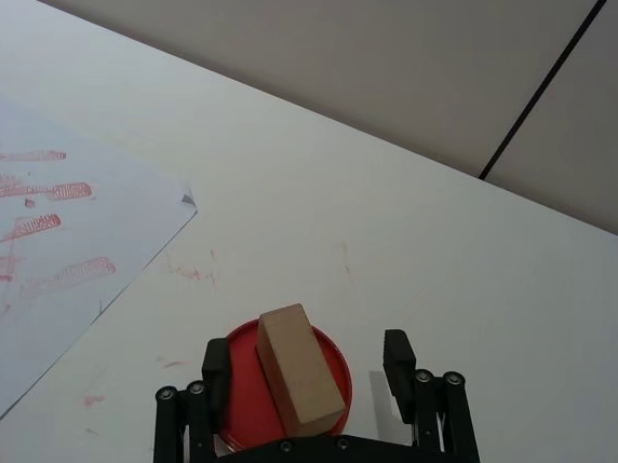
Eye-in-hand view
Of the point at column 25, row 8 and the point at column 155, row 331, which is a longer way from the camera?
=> point at column 25, row 8
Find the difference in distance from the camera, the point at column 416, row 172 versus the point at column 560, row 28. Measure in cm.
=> 5.9
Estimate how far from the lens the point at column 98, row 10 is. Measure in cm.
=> 37.9
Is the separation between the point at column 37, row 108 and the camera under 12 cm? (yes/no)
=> no
